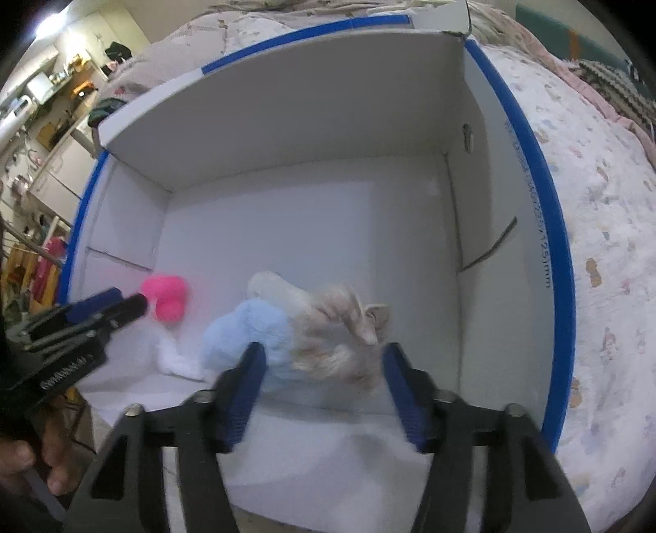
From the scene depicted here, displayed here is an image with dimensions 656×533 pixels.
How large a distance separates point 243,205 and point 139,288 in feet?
0.518

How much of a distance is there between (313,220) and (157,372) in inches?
8.18

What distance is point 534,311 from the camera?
6.7 centimetres

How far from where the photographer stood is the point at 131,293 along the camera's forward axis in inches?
8.72

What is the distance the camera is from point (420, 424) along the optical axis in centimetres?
6.7

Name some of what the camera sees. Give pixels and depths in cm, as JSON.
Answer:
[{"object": "blue plush", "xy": [245, 332], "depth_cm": 14.6}]

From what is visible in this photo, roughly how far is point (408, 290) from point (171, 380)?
0.227 metres

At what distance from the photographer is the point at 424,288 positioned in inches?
6.78

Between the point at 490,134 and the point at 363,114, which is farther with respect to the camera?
the point at 363,114

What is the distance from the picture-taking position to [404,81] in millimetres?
120

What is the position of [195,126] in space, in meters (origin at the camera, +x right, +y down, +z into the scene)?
(-0.112, -0.136, 0.165)

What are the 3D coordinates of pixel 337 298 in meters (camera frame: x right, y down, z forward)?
(0.007, 0.008, 0.149)

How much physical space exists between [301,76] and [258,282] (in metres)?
0.146

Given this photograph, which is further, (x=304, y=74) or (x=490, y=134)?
(x=304, y=74)

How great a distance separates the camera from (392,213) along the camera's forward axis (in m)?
0.189

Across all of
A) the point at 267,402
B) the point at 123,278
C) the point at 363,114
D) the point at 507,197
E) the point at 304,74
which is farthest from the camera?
the point at 123,278

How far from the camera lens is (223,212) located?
234 mm

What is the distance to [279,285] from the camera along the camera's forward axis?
0.163 metres
